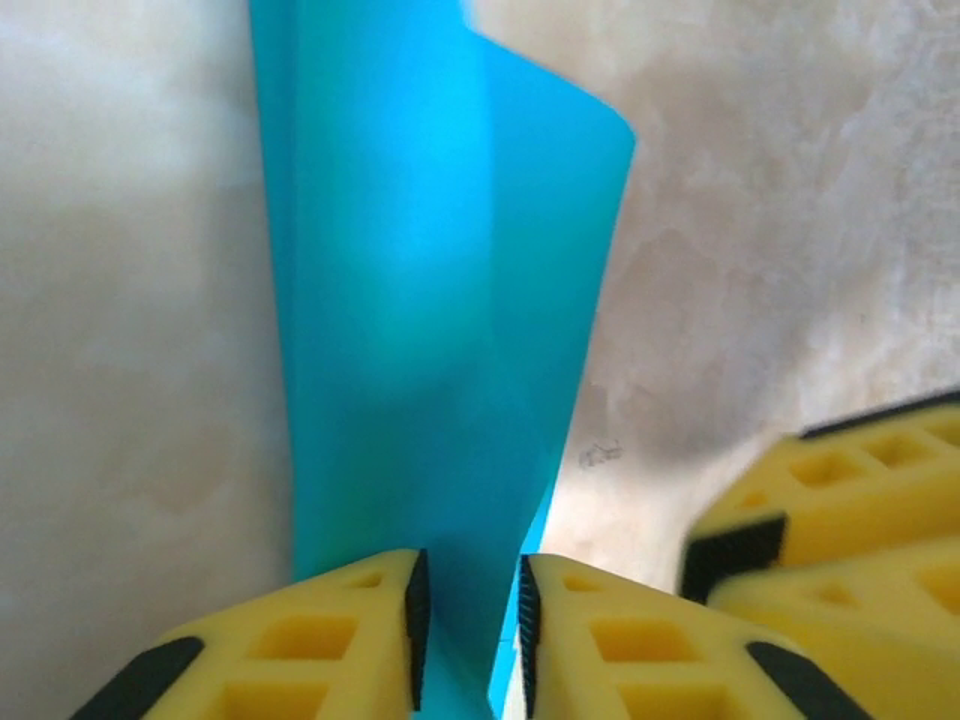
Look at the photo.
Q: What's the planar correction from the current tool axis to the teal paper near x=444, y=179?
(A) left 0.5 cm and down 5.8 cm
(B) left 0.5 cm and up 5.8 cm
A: (B)
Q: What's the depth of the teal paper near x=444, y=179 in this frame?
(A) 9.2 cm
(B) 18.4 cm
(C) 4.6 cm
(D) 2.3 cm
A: (A)
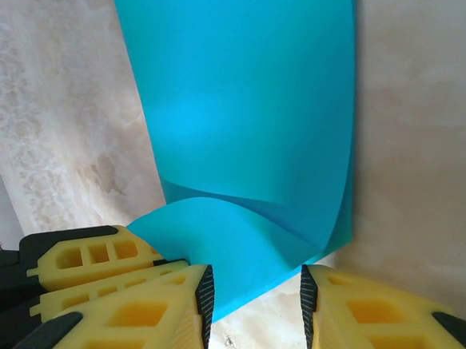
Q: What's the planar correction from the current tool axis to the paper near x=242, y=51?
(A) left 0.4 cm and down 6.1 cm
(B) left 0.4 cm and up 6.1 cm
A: (B)
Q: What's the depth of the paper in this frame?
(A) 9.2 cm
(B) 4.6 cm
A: (A)
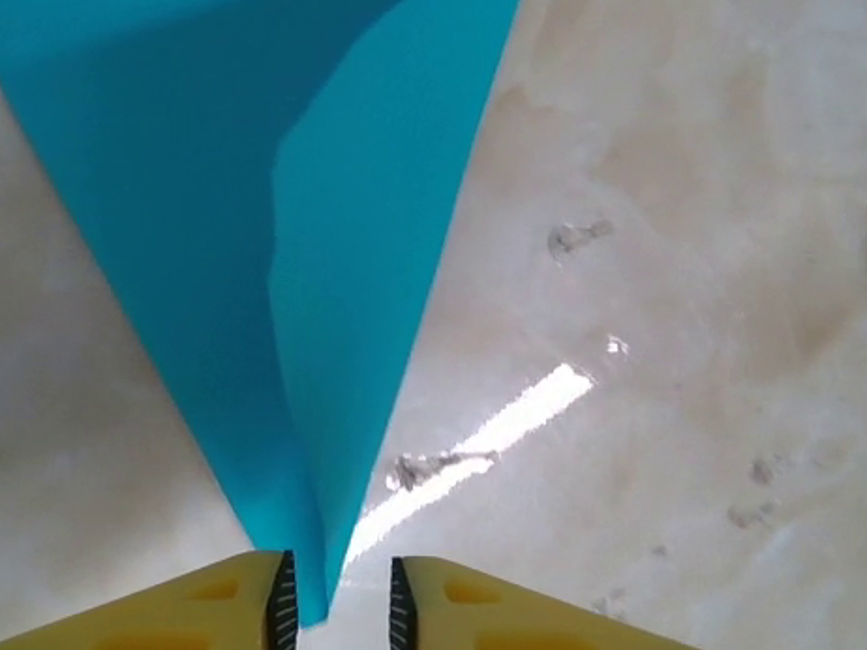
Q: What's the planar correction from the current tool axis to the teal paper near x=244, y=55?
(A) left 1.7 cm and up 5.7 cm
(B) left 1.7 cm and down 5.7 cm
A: (A)
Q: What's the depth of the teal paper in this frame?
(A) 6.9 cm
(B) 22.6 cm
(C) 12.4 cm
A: (C)
